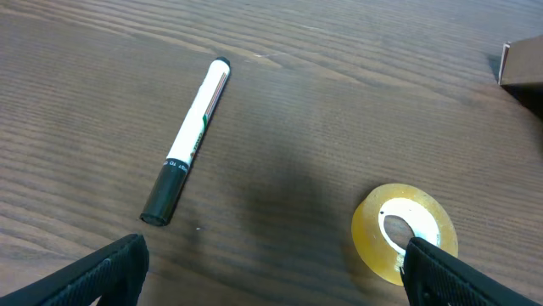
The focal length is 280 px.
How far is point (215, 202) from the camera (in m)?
0.172
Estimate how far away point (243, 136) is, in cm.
20.1
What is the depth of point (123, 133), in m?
0.193
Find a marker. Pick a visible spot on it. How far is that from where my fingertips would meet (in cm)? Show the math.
Where the fingertips would meet: at (270, 251), depth ≈ 9.5 cm
Marker: at (157, 213), depth ≈ 15.5 cm
Ahead = object depth − fingertip depth = 15.5 − 9.5 = 6.0 cm
Right of the fingertips ≈ -6.4 cm
Down from the fingertips ≈ 0.0 cm
Distance = √(ahead² + right² + down²) = √(6.0² + (-6.4)² + 0.0²) = 8.8 cm
